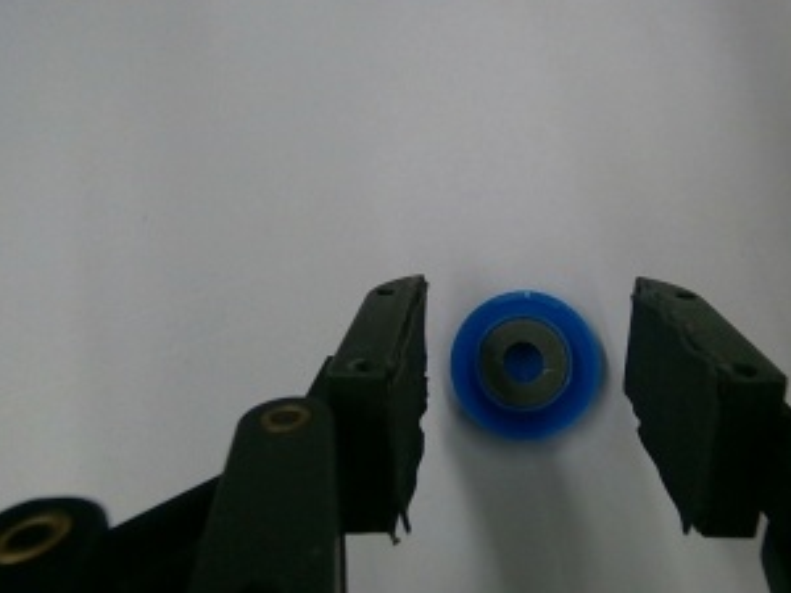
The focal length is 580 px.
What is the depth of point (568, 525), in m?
0.112
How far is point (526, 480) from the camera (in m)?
0.115
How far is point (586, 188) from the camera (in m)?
0.131
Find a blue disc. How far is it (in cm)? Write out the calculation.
Location: (528, 365)
Edge pixels: (471, 313), (576, 417)
Apparent size = sqrt((576 - 471)^2 + (417 - 313)^2) = 148 px
True size ≈ 2.9 cm
Distance = focal length * true size / apparent size = 580 * 2.9 / 148 = 11.4 cm
